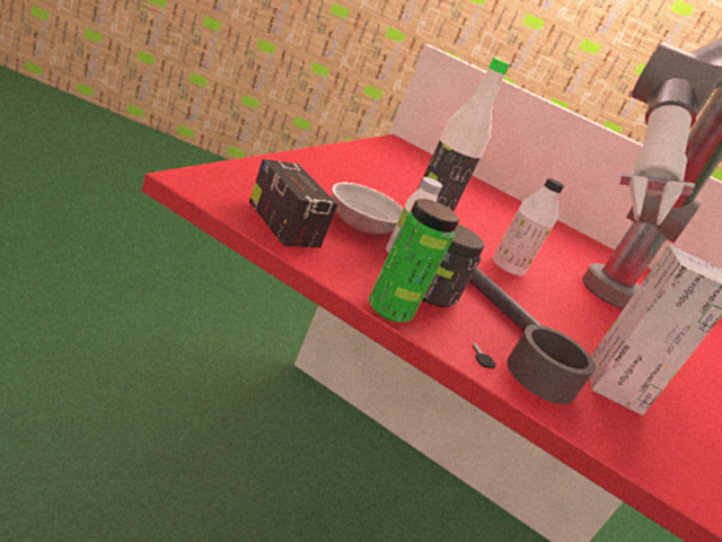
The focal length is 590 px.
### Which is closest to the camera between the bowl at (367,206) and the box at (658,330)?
The box.

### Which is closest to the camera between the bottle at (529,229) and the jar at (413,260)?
The jar.

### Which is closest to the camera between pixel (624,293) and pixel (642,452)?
Pixel (642,452).

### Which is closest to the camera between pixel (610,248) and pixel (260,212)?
Pixel (260,212).

